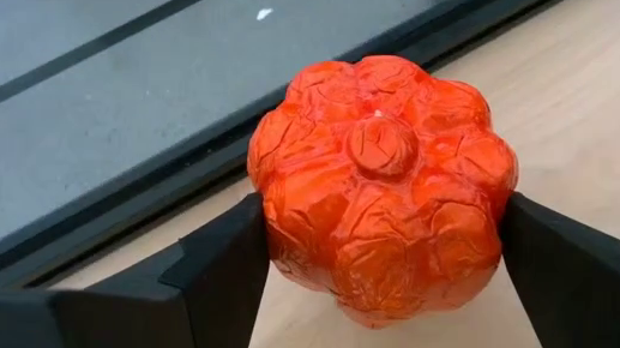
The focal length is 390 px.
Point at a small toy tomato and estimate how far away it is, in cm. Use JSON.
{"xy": [381, 186], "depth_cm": 8.7}
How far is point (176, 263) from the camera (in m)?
0.066
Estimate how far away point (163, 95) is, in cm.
109.1
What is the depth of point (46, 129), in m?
1.092
